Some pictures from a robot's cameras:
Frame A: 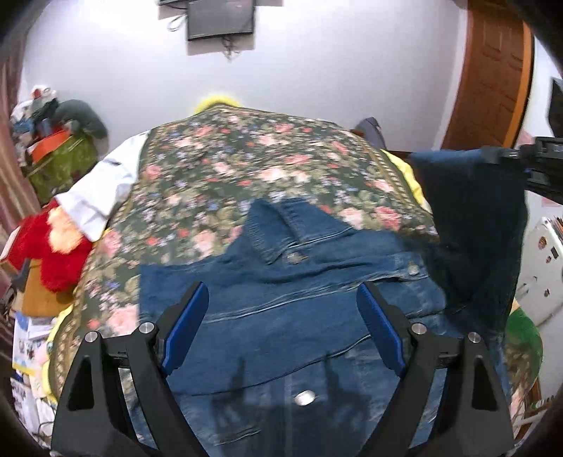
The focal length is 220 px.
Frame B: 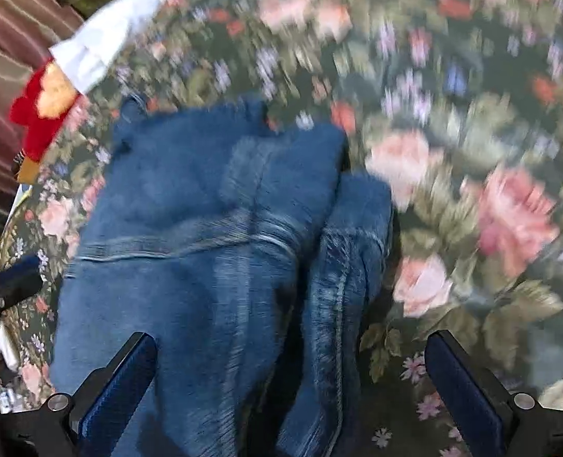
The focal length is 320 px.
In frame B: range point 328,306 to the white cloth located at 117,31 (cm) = 63.1
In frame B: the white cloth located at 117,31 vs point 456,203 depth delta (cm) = 31.8
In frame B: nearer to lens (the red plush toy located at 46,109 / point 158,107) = point 158,107
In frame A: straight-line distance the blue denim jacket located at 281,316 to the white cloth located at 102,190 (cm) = 55.1
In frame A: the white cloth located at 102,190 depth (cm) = 42.3
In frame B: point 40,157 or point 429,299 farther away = point 40,157
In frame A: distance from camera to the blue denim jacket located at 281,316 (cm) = 25.9
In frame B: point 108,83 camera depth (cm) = 36.5
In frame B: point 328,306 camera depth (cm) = 11.9
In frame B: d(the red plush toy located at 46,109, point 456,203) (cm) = 66.8
